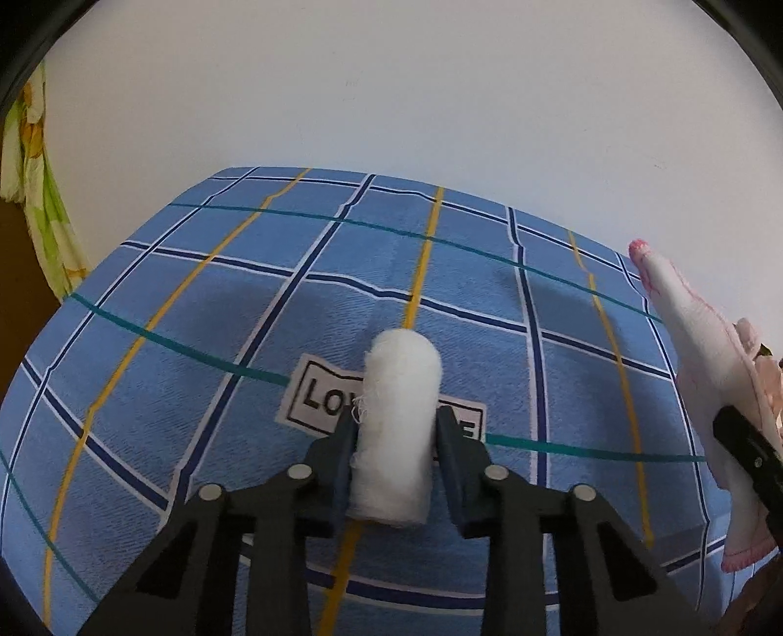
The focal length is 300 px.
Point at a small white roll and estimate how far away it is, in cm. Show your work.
Position in the image: (398, 402)
Opposite edges: (360, 423), (433, 430)
Size in the image = √((433 − 360)² + (430 − 423)²) = 73 px
Actual size ≈ 2.6 cm
Distance = focal length × actual size / size in the image = 300 × 2.6 / 73 = 10.7 cm
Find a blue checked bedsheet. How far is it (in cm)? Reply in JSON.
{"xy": [308, 283], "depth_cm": 17.4}
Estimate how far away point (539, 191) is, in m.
0.290
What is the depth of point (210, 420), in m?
0.112
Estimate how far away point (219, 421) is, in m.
0.112
